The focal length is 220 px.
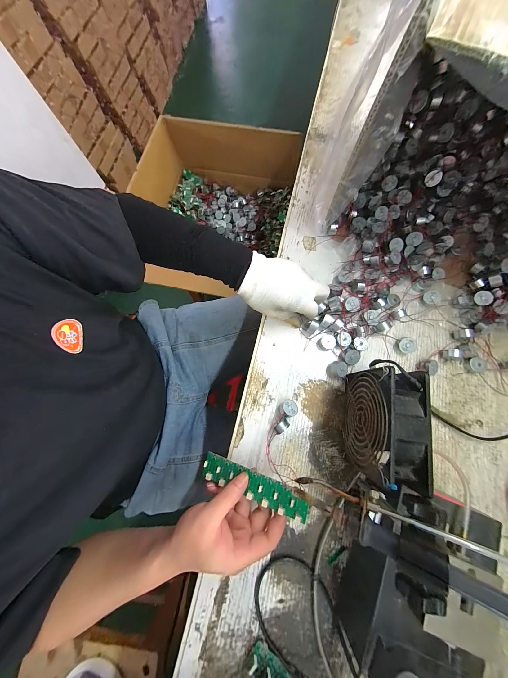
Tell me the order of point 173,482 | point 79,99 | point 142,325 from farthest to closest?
point 79,99 → point 142,325 → point 173,482

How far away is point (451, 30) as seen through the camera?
0.168 meters

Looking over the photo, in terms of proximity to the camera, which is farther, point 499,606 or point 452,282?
point 452,282

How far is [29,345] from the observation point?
19.8 centimetres

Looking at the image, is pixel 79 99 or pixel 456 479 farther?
pixel 79 99

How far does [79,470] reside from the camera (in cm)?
25.6

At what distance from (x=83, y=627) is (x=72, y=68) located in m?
1.604

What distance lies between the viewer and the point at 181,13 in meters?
1.265

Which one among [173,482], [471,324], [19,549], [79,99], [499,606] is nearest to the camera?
[499,606]

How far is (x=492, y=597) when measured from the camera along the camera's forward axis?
145 mm

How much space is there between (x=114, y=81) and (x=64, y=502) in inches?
64.19

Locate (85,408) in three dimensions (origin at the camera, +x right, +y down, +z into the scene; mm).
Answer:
(-203, 84, 262)

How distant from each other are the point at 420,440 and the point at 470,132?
460 millimetres

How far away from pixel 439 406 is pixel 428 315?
0.145 m

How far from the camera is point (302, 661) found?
262 mm

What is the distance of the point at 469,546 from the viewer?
0.551 feet

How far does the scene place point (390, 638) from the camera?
8.47 inches

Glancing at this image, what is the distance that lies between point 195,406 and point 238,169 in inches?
25.49

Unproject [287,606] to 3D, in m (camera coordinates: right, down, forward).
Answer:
(0.043, 0.338, 0.274)

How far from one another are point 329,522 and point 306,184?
22.21 inches

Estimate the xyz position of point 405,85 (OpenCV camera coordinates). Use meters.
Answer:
(0.145, -0.242, 0.207)

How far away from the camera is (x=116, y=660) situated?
487 millimetres

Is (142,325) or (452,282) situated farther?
(142,325)
